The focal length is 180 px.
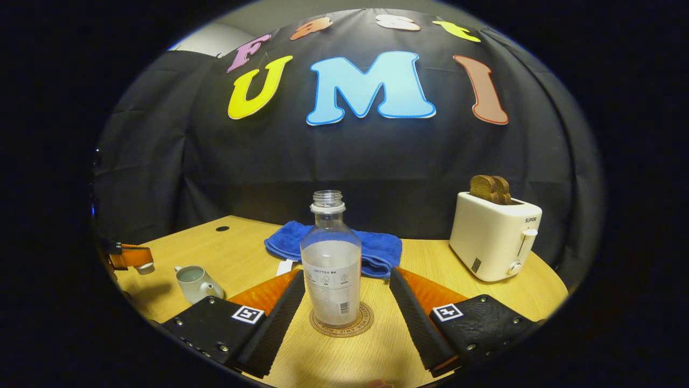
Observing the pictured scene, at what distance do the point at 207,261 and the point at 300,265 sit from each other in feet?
0.789

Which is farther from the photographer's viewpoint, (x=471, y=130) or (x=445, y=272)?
(x=471, y=130)

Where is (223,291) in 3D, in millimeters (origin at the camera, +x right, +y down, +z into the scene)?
(-203, 174, 187)

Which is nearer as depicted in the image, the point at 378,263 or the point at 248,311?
the point at 248,311

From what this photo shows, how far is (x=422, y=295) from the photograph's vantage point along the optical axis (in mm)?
92

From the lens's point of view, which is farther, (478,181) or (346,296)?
(478,181)

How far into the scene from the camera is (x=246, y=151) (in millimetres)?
512

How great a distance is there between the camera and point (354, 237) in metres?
0.146

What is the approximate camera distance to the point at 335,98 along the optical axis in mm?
398

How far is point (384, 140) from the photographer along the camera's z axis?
1.285 feet

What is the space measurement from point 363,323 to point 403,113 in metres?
0.481

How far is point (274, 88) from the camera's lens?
0.416m

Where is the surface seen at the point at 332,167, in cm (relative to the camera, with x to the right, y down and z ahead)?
(-3.5, -9.1, 44.4)

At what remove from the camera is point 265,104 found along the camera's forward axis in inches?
17.19

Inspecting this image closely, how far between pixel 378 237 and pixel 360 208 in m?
0.101

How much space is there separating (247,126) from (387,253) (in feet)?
2.046

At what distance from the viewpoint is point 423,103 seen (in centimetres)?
34.0
